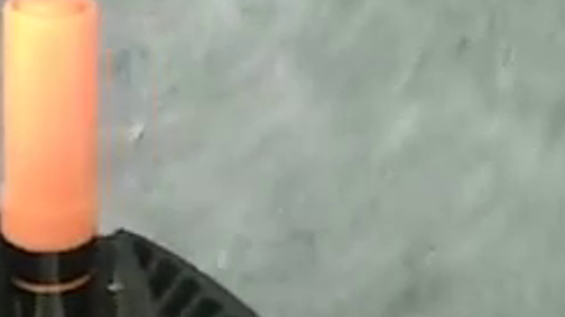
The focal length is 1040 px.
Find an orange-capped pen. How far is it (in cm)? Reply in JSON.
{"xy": [49, 112], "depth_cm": 12.2}
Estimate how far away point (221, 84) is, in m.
0.252
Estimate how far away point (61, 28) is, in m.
0.119
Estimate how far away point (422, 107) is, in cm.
25.5
